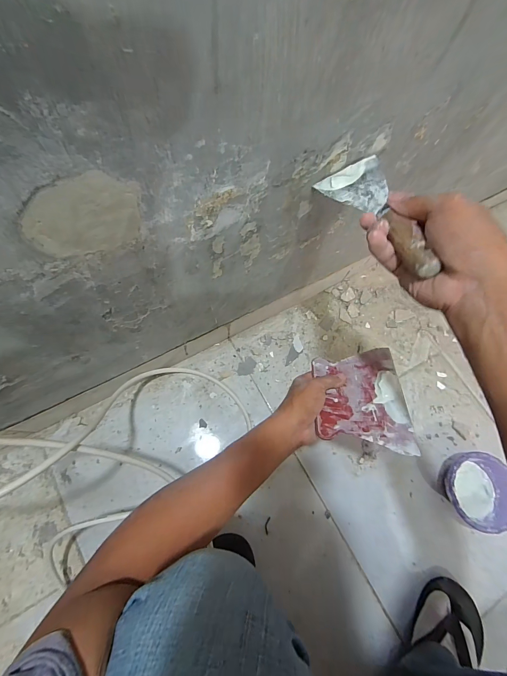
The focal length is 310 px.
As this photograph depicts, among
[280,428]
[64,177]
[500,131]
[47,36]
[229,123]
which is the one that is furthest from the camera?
[500,131]

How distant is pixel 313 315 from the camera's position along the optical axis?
71.3 cm

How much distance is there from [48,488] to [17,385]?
10.12 inches

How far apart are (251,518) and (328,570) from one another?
6.35 inches

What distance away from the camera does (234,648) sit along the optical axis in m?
0.169

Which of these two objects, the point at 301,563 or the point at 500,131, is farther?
the point at 301,563

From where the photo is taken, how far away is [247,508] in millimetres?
567

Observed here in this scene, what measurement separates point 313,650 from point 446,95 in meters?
0.800

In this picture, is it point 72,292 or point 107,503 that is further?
point 107,503

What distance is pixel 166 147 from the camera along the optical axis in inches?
8.95

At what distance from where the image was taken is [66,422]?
1.948 ft

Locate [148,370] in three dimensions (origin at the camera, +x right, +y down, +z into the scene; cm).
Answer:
(-20.4, 6.3, 60.7)

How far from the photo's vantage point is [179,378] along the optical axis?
64.3 centimetres

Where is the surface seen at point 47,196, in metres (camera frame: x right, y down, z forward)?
(-0.141, -0.097, 0.214)

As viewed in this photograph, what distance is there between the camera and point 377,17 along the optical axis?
222 mm

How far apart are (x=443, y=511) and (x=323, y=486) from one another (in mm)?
232

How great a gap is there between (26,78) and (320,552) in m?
0.697

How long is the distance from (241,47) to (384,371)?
40.3 cm

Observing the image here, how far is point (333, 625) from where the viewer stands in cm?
52.6

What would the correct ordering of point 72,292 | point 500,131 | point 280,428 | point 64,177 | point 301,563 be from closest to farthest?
1. point 64,177
2. point 72,292
3. point 280,428
4. point 500,131
5. point 301,563

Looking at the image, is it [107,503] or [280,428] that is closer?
[280,428]

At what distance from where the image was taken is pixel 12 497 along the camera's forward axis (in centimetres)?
54.8

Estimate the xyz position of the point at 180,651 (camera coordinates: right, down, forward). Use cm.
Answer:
(-3.9, 16.9, 16.8)
